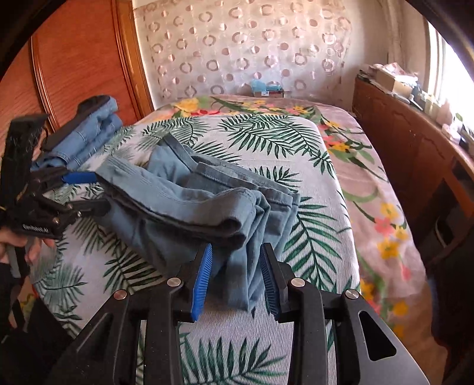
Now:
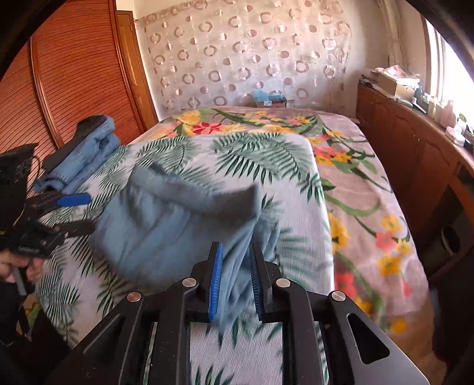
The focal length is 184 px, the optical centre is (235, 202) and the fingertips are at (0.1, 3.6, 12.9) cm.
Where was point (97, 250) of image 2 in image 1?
[104, 226]
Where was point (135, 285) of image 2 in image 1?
[148, 260]
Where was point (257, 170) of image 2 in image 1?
[270, 146]
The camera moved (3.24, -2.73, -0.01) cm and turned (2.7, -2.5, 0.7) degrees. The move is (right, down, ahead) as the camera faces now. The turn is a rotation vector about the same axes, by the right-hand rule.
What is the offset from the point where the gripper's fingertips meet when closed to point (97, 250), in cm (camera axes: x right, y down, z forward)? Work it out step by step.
In image 1: (104, 226)
Lens distortion: too large to triangulate
Depth by eye: about 18.0 cm
Right of the camera: about -17.6 cm
Down from the camera: about 6.1 cm
Offset = (right, down, depth) - fingertips = (-17.6, 6.1, 18.0) - (0.1, 3.6, 12.9) = (-17.7, 2.5, 5.1) cm
Between the fingers? no
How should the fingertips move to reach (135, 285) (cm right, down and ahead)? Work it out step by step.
In image 1: (148, 260)
Lens distortion: too large to triangulate
Depth by eye: about 15.5 cm
Right of the camera: about -10.3 cm
Down from the camera: about 8.5 cm
Offset = (right, down, depth) - fingertips = (-10.3, 8.5, 15.5) - (0.1, 3.6, 12.9) = (-10.4, 4.9, 2.6) cm
Between the fingers? no
